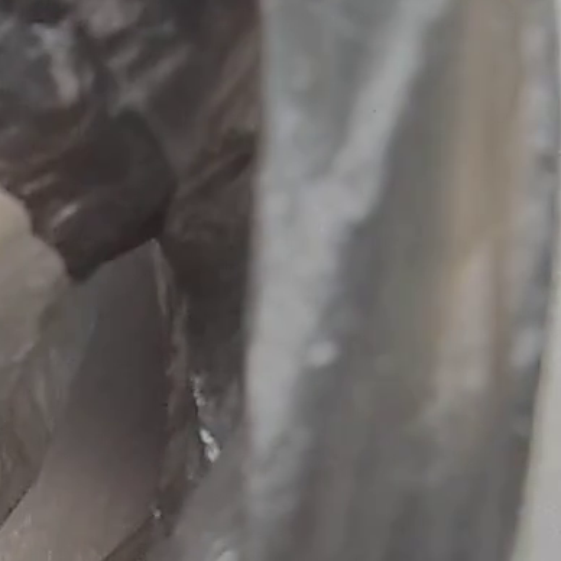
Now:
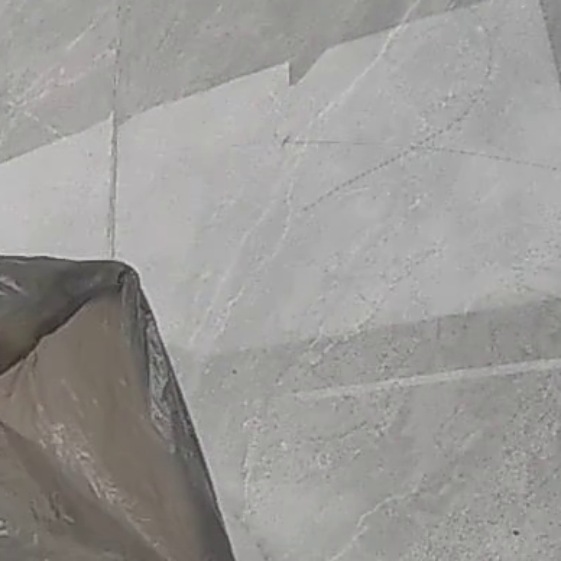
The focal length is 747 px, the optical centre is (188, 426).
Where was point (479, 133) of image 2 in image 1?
out of view
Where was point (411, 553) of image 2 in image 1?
out of view
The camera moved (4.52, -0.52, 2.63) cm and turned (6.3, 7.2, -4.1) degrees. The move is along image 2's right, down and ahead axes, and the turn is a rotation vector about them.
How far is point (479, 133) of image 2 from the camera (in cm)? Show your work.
Same point in image 1: out of view, so can't triangulate
Depth by eye ~ 32.0 cm
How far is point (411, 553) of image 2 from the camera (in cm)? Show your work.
Same point in image 1: out of view, so can't triangulate
Depth by eye ~ 31.3 cm
